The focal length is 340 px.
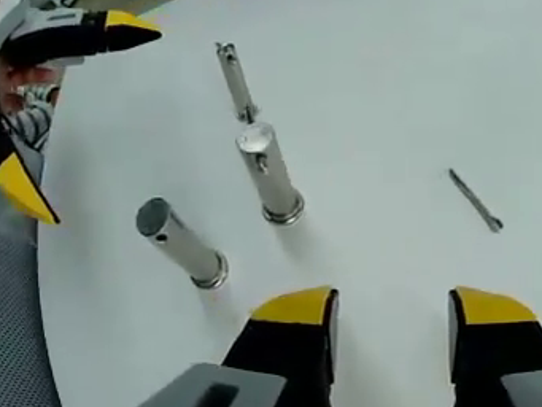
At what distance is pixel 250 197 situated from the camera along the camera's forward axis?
0.22 metres

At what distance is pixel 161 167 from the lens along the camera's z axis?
259 millimetres

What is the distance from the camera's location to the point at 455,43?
26.0 cm

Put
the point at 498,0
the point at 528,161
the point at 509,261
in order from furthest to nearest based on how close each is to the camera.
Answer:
the point at 498,0 > the point at 528,161 > the point at 509,261

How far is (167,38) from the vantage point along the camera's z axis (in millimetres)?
386

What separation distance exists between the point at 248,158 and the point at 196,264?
0.07 m

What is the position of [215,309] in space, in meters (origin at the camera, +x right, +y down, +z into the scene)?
(-0.035, 0.061, 0.189)

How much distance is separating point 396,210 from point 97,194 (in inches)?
9.35

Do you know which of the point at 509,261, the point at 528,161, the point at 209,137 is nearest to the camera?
the point at 509,261

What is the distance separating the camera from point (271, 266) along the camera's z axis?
19.4cm

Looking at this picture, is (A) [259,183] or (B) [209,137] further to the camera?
(B) [209,137]

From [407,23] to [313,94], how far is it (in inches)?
5.77

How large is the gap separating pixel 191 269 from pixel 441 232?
0.464 ft

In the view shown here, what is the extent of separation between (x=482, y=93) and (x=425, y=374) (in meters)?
0.22

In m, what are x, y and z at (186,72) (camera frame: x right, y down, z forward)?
(-0.095, -0.129, 0.327)

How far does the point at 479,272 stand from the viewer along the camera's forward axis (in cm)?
15.6

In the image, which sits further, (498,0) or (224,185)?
(498,0)

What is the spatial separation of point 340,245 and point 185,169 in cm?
13.2

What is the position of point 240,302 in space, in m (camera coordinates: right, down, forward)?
(-0.020, 0.056, 0.187)

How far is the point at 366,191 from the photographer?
20.3 centimetres

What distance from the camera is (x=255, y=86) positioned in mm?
285

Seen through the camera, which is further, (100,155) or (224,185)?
(100,155)

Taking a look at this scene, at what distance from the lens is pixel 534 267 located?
0.14m
